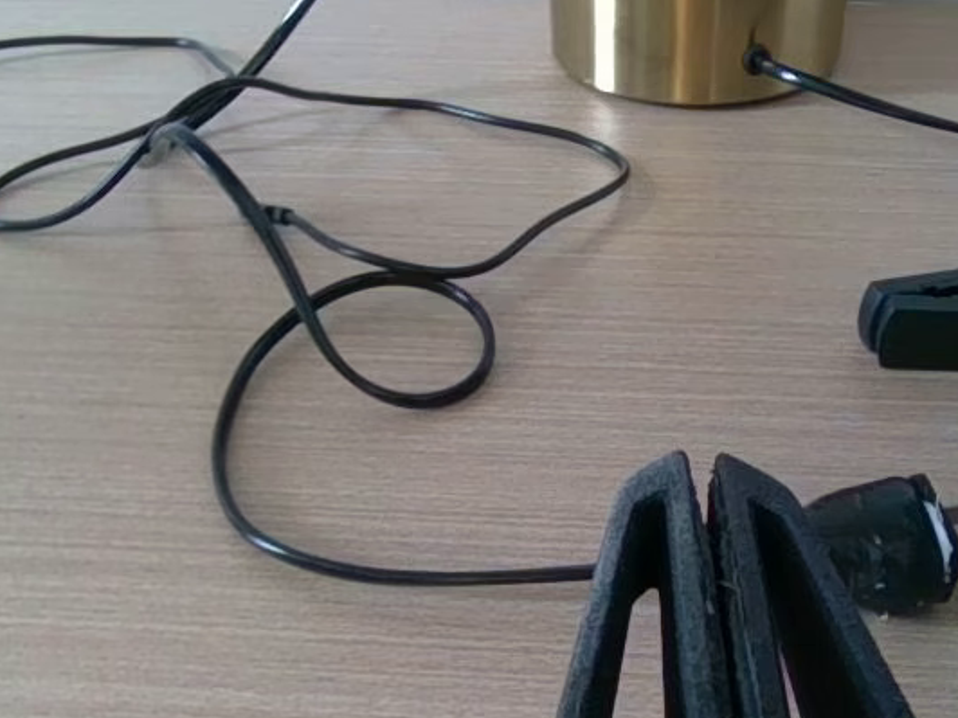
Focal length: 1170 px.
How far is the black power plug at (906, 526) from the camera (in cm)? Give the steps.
True size ≈ 3.2 cm
Edges: (882, 479), (945, 600)
Size in the image = √((945 − 882)² + (600 − 479)²) = 136 px
Distance = focal length × true size / size in the image = 1170 × 3.2 / 136 = 27.5 cm
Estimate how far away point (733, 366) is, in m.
0.35
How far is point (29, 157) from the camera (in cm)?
43.2
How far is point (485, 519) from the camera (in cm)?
30.0
